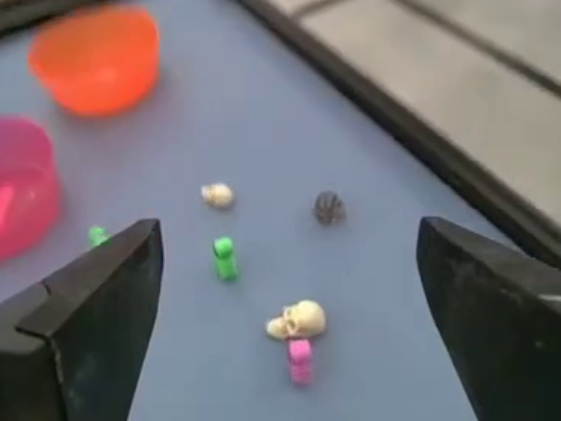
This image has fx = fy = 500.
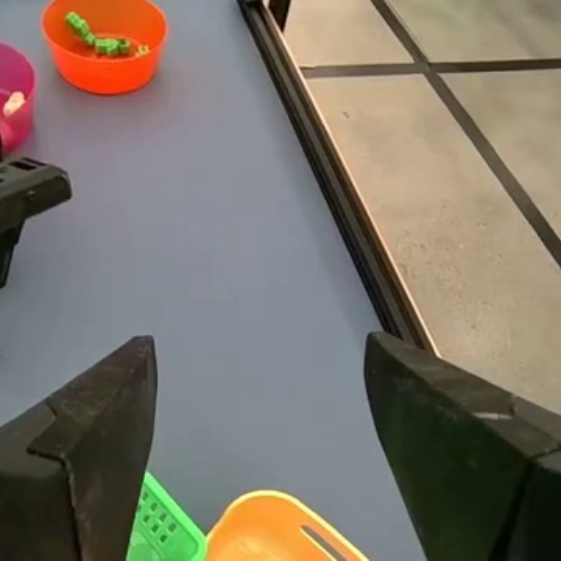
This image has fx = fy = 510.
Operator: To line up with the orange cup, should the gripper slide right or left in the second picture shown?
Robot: Left.
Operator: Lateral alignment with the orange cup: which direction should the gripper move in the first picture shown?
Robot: Left.
